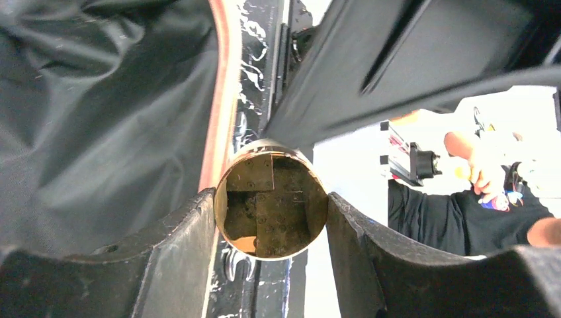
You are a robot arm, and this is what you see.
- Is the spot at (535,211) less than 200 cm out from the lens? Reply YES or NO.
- YES.
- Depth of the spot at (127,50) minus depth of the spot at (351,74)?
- 15.8 cm.
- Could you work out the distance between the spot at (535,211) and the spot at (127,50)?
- 140.2 cm.
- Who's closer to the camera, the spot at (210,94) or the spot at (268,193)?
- The spot at (268,193).
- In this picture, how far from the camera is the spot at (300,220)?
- 13.5 cm.
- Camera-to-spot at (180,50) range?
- 23.9 cm.
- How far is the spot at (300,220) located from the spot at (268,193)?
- 2.0 cm.
